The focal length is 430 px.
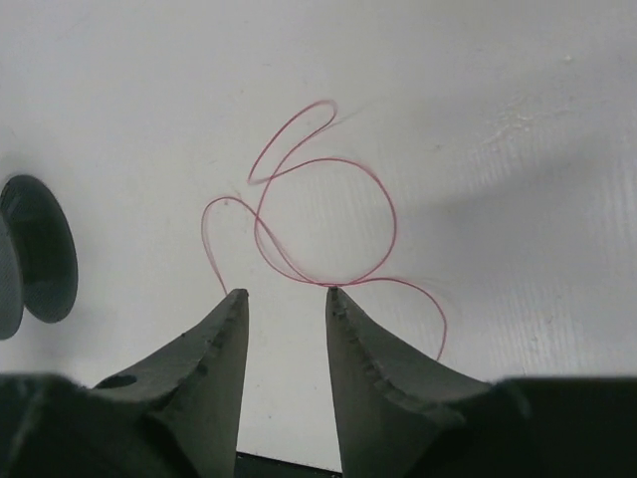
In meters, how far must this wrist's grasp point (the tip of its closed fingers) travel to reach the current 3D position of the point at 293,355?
0.211

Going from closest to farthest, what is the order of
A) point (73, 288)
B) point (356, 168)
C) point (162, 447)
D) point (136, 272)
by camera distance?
point (162, 447) → point (356, 168) → point (136, 272) → point (73, 288)

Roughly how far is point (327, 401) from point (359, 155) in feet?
0.624

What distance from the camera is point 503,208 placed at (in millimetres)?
249

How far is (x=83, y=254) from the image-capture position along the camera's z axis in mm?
483

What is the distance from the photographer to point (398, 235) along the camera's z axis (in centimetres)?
28.3

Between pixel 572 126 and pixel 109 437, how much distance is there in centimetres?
25.0

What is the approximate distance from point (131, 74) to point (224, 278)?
20.7 cm

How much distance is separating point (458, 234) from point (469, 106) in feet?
0.243

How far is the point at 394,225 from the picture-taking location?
0.283 meters

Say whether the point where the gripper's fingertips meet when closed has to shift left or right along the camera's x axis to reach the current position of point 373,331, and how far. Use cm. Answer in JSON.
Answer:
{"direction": "right", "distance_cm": 2.4}

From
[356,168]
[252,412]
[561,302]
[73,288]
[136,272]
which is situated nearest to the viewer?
[561,302]

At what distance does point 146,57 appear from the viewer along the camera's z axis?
1.221ft

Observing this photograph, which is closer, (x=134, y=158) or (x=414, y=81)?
(x=414, y=81)

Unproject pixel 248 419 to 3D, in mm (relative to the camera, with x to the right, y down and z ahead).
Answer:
(-64, 165, 387)

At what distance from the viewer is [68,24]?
421 millimetres

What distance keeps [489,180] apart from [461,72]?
0.207 feet

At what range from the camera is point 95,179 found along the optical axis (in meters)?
0.445

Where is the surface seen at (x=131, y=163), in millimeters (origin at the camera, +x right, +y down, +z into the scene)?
(-182, -73, 407)

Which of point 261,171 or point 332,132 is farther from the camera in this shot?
point 261,171

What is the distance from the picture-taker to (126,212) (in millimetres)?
425

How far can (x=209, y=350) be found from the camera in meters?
0.087

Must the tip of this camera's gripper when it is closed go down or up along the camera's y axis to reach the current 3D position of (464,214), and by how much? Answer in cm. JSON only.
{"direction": "up", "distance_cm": 3.4}

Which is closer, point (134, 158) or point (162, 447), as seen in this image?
point (162, 447)

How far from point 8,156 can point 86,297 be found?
22.3 cm

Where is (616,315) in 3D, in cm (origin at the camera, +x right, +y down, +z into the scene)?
(15.4, 4.0, 23.1)

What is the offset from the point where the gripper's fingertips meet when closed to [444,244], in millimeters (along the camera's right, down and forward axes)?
(88, -16, 120)
